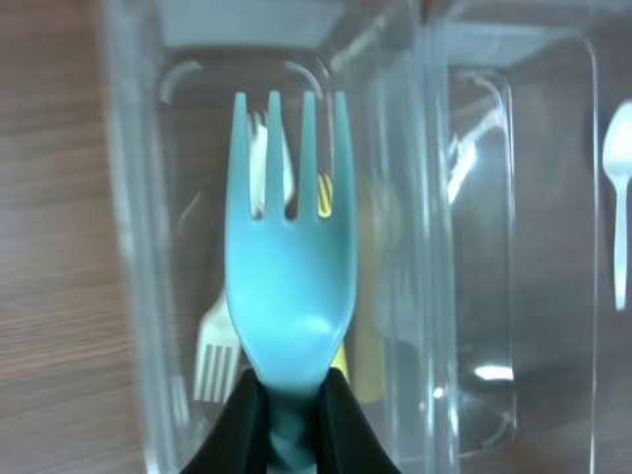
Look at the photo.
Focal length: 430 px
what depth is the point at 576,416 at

About 0.365m

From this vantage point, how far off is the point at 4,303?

About 0.238m

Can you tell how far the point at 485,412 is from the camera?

About 0.339m

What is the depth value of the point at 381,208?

About 0.297m

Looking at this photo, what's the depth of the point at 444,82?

About 0.302m

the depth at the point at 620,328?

About 0.369m

